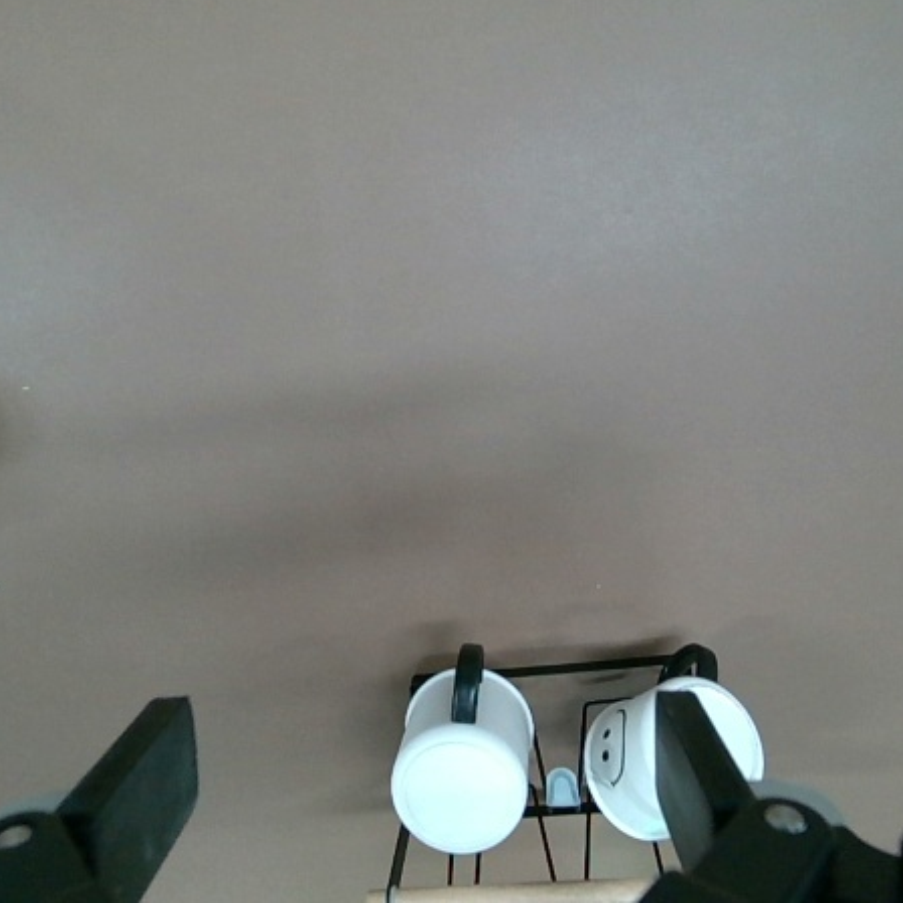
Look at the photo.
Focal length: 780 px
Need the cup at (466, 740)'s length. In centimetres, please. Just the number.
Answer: 13.1
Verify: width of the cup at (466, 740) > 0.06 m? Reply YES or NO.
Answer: YES
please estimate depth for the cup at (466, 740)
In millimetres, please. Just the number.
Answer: 493
